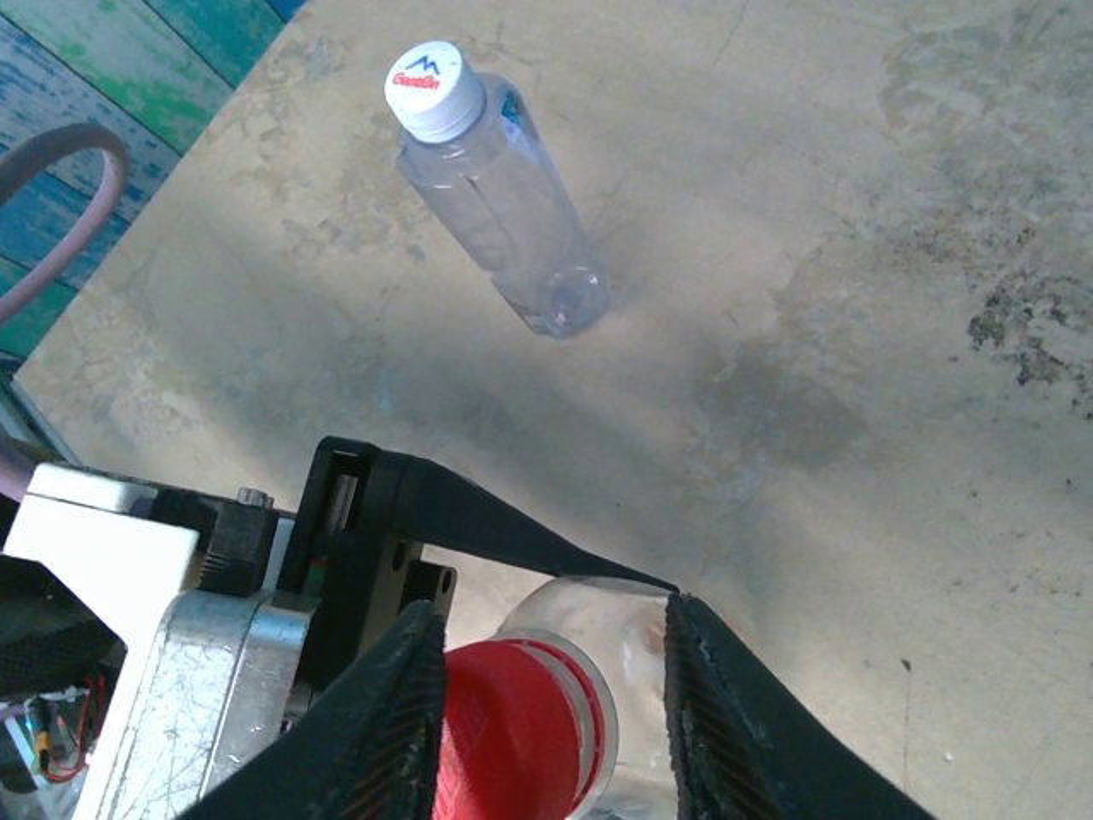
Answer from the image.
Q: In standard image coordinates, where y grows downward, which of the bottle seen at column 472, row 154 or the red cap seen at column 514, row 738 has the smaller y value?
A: the bottle
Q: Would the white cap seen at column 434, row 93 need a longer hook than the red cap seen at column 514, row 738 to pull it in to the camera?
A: yes
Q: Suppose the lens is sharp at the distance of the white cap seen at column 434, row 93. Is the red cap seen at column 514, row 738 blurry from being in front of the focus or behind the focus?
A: in front of the focus
